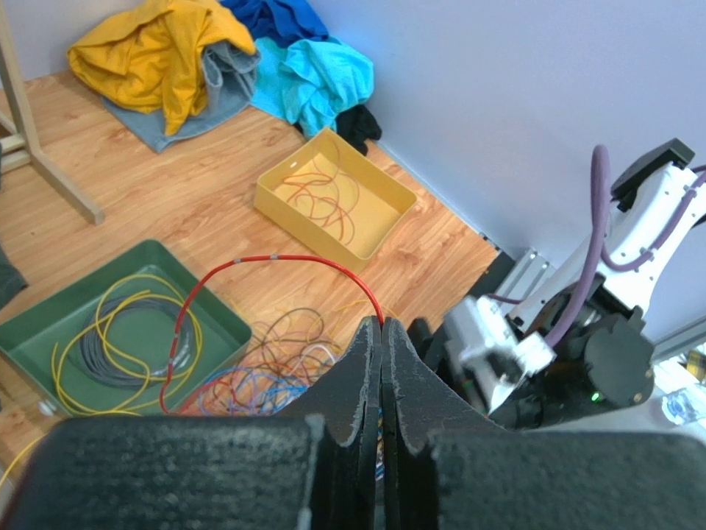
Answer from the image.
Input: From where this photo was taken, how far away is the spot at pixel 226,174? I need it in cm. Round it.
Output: Roughly 77 cm
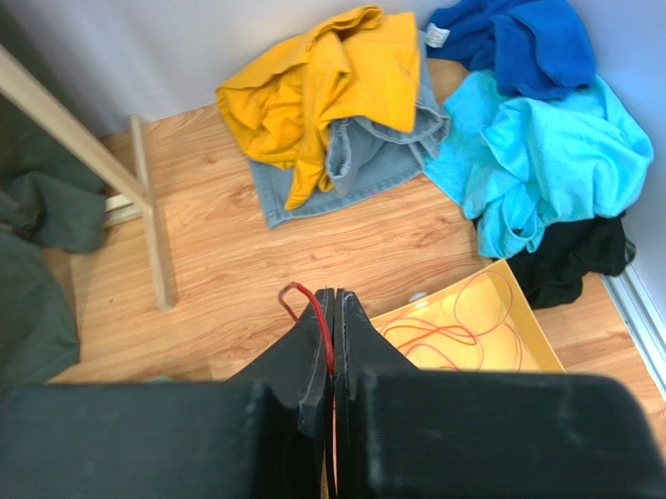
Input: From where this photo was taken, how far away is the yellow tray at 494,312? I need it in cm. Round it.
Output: Roughly 49 cm
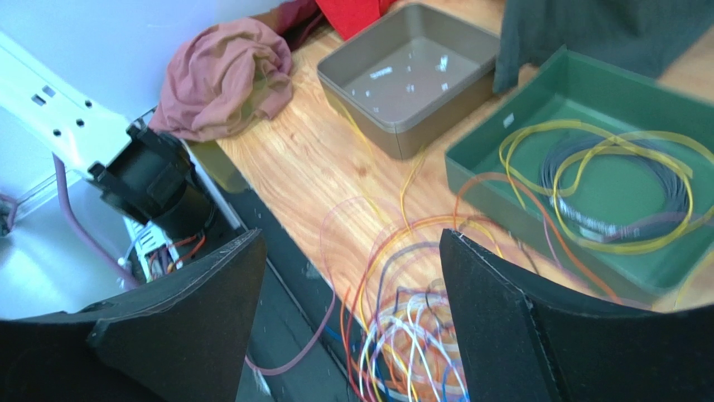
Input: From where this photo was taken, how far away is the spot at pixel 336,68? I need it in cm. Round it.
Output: Roughly 51 cm
